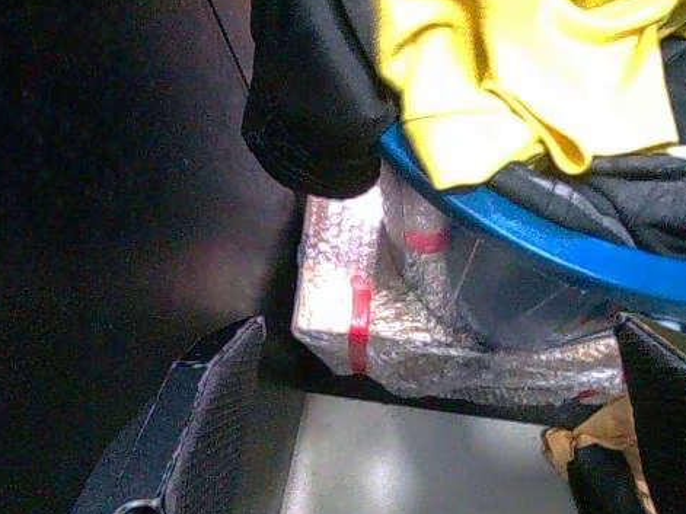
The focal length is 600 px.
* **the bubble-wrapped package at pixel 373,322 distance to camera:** 46 cm.
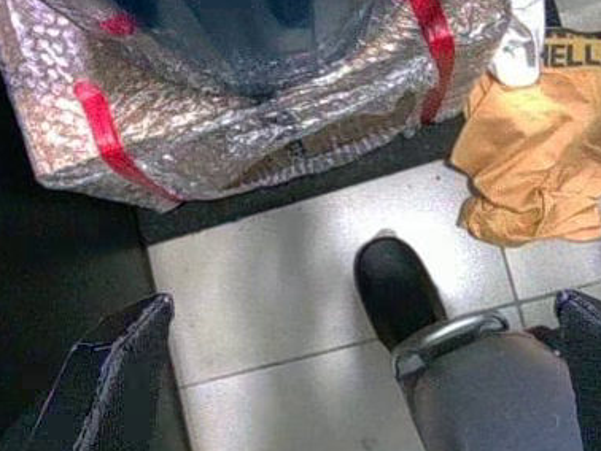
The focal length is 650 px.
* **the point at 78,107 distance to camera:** 41 cm.
